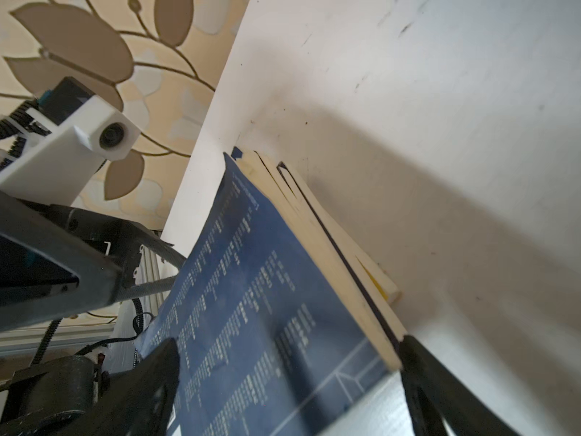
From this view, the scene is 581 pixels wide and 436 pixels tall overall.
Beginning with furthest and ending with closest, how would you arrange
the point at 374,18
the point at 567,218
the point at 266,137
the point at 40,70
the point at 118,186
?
the point at 118,186, the point at 40,70, the point at 266,137, the point at 374,18, the point at 567,218

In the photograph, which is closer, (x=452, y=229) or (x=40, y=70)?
(x=452, y=229)

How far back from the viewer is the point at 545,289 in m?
0.100

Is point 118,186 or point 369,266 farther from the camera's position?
point 118,186

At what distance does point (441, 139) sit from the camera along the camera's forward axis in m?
0.136

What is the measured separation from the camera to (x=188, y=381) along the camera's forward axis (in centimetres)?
15.8

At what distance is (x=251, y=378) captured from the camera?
0.397 ft

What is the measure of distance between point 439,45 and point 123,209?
22.66 inches

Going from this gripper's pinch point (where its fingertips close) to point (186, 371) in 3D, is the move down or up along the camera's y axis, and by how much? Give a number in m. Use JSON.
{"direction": "down", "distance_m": 0.045}

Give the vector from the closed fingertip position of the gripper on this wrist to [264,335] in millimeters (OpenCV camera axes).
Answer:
(-10, 3, 21)

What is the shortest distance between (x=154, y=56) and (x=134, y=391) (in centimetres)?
49.1

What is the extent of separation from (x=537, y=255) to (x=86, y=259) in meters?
0.199

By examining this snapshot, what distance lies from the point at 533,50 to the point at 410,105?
0.175ft

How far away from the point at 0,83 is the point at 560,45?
58.6 cm

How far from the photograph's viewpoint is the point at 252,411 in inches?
4.68

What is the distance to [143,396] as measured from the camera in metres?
0.072

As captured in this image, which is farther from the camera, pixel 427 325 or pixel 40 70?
pixel 40 70

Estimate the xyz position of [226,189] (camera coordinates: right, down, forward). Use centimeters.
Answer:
(-3.9, -1.6, 14.7)

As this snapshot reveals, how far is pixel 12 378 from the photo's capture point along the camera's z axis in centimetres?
26.6

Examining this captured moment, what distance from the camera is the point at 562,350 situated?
0.311 feet

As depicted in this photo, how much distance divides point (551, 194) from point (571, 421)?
7.8 cm

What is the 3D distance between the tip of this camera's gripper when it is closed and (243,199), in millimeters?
75

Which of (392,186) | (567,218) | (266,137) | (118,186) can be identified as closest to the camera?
(567,218)

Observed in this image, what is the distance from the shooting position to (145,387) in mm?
72

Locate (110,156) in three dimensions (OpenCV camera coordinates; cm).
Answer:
(-13.8, -4.4, 18.0)

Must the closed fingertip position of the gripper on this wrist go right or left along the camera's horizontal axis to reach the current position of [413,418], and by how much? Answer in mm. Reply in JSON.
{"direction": "right", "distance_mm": 44}

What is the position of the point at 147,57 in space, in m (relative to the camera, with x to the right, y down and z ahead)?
(-0.243, -0.253, 0.400)
